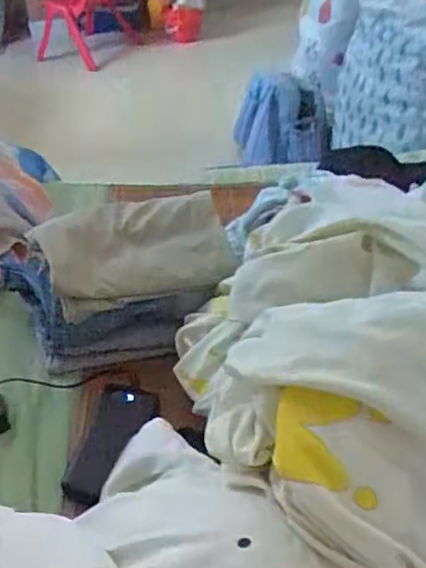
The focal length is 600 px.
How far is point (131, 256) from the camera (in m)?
0.79
